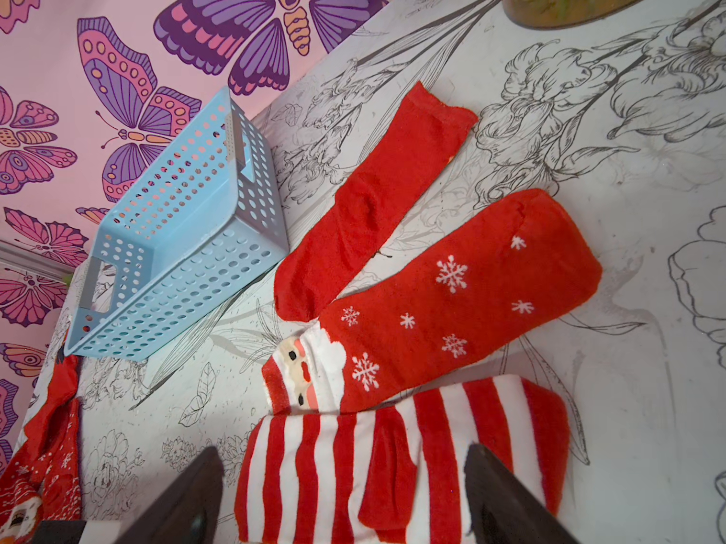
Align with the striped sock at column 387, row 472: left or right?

right

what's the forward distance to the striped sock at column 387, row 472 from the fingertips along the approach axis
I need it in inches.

2.6

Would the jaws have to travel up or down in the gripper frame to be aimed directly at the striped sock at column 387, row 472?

down

